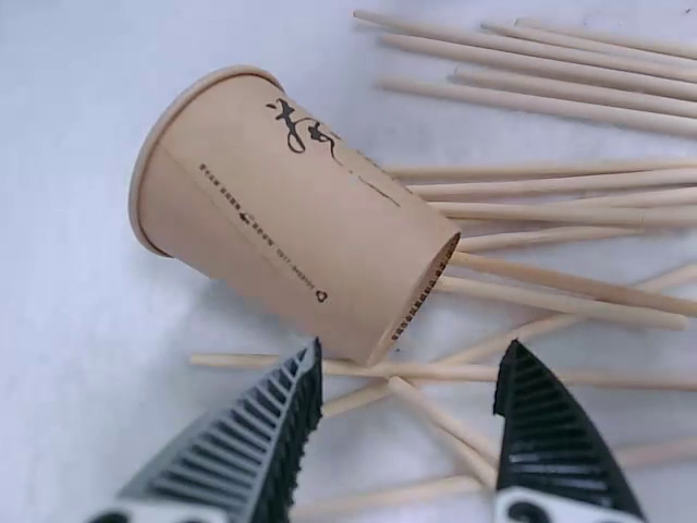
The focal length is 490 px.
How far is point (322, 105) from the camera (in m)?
0.207
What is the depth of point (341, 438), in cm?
16.0
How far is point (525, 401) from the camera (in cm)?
10.3
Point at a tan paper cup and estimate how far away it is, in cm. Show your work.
Position in the image: (247, 191)
Opposite edges: (236, 289), (340, 139)
Span in the image = sqrt((340 - 236)^2 + (289 - 139)^2) = 183 px
Physical span ≈ 4.9 cm
Depth = focal length * physical span / span in the image = 490 * 4.9 / 183 = 13.1 cm
